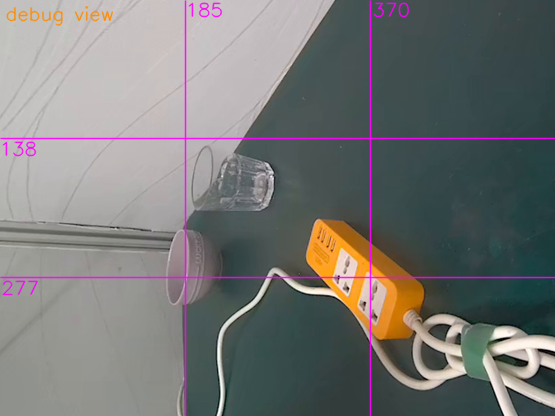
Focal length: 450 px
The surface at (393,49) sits 460 millimeters from the camera.
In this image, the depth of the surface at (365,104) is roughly 494 millimeters.
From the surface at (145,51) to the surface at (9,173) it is 328 millimeters.
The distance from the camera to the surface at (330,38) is 583 millimeters.
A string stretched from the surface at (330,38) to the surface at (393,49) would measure 142 millimeters.
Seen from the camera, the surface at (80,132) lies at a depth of 777 millimeters.
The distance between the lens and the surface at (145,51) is 658 millimeters.
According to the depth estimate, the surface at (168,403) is 945 millimeters from the camera.
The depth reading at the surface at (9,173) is 841 millimeters.
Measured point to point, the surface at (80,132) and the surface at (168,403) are 486 millimeters apart.
